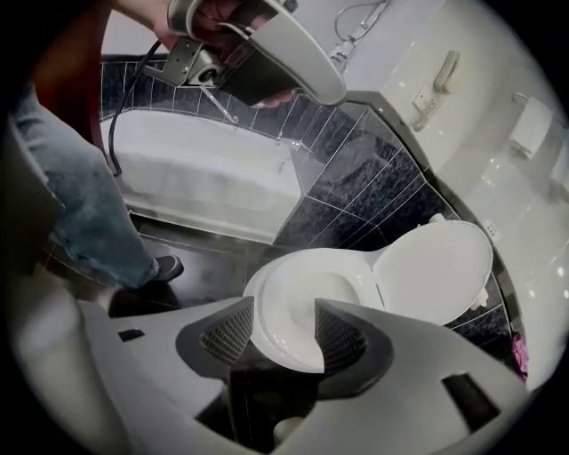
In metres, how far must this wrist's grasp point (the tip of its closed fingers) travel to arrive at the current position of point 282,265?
0.247

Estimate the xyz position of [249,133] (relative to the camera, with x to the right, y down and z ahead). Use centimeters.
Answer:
(-28.6, -77.1, 90.4)

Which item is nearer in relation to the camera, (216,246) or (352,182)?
(352,182)

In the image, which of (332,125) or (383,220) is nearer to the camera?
(332,125)

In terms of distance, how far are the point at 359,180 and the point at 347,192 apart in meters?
0.075

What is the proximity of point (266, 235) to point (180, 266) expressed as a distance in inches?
18.92

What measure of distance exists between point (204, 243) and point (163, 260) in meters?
0.227

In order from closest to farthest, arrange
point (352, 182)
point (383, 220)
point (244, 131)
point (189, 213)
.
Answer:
point (352, 182), point (189, 213), point (383, 220), point (244, 131)

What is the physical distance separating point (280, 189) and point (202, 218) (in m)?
0.436

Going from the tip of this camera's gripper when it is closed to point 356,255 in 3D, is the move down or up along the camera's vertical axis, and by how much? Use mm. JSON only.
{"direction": "down", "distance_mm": 51}

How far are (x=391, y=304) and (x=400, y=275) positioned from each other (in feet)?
0.366

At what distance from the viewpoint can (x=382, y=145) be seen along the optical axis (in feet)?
1.268

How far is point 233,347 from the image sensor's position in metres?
0.068

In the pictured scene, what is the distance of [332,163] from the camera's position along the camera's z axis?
45.2 centimetres

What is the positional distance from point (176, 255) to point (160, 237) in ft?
0.463

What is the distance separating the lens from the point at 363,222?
29.51 inches

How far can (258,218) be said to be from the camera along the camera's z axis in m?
0.685

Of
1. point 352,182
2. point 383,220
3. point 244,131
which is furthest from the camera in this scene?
point 244,131

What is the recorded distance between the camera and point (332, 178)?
503mm

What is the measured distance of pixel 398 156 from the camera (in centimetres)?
41.7

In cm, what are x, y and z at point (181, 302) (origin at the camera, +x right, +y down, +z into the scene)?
(-45.3, 31.2, 45.8)

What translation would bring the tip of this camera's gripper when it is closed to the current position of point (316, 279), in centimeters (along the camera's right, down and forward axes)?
(11.5, 11.4, 33.4)

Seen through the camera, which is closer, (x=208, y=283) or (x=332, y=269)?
(x=332, y=269)

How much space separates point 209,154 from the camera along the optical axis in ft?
1.655

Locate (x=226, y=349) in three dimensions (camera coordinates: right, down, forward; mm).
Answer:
(-36, 72, 62)

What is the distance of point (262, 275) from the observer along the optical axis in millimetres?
317

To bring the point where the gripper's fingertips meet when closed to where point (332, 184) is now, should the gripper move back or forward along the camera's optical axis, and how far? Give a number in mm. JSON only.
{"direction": "forward", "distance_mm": 421}
